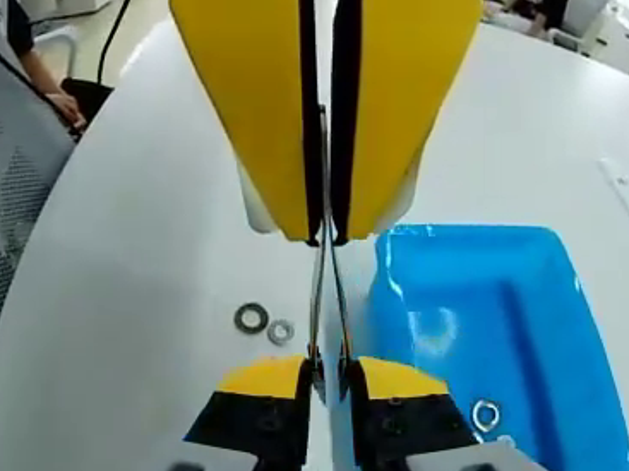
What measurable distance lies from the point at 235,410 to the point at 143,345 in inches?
5.21

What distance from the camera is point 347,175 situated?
60 millimetres

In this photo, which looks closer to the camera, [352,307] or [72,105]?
[352,307]

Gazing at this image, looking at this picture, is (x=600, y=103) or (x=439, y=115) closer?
(x=439, y=115)

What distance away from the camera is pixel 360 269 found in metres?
0.23

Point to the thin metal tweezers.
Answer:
[316, 305]

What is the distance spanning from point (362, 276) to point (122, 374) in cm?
15.6

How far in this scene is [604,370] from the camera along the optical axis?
0.451 feet

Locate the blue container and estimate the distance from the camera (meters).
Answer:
(540,341), 0.191 meters

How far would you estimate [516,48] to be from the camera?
1.783 feet

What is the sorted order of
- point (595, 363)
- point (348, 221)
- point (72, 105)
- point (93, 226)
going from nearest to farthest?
1. point (348, 221)
2. point (595, 363)
3. point (93, 226)
4. point (72, 105)

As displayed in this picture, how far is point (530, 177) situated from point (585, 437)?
0.25m

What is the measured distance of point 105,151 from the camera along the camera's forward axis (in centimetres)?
27.0

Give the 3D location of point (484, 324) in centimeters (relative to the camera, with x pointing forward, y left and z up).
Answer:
(20.7, -10.5, -5.9)

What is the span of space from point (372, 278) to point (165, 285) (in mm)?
128

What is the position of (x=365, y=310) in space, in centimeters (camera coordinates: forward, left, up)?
(21.2, -3.0, -4.5)

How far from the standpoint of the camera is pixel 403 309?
0.522 ft

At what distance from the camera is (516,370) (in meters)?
0.19

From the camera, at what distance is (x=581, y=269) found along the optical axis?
0.794ft
